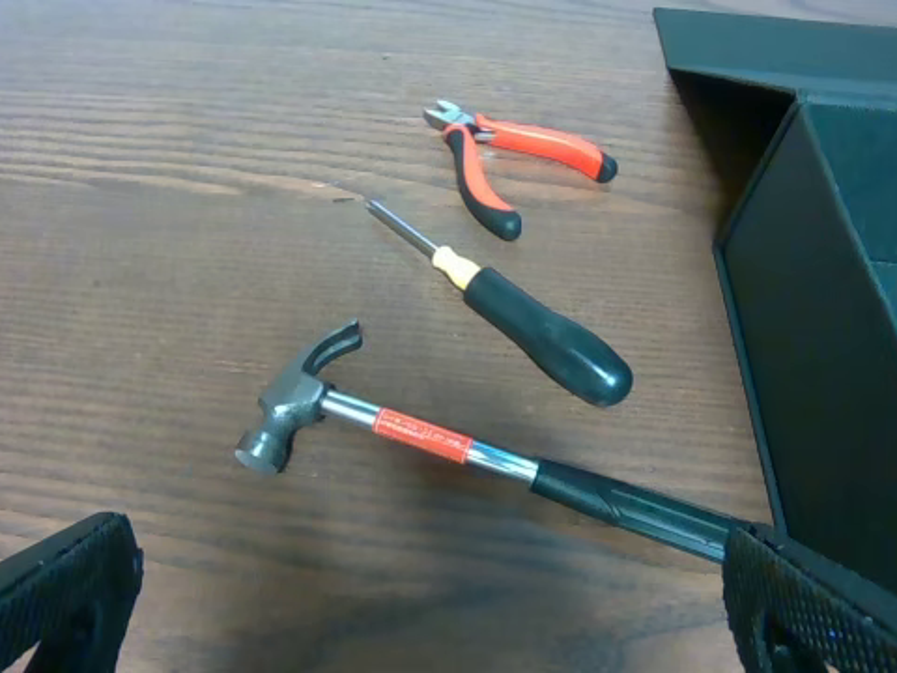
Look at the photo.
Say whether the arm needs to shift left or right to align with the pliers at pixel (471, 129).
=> right
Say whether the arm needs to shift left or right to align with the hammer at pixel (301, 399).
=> left
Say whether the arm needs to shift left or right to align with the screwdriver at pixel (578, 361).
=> right
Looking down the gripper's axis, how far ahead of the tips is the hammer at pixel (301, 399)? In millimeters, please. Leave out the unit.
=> 114
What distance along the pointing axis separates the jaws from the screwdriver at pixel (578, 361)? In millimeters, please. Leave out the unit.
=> 130
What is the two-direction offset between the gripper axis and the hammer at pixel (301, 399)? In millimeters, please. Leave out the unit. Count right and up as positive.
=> [-48, -43]
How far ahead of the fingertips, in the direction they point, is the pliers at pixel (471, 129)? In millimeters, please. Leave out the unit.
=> 267
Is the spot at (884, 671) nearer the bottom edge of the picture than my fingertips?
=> yes
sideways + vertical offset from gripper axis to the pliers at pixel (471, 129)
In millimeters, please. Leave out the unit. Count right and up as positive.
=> [19, 30]
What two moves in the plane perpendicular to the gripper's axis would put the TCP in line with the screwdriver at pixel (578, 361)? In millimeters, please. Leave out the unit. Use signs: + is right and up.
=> [53, -36]
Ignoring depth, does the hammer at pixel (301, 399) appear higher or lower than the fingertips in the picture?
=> higher
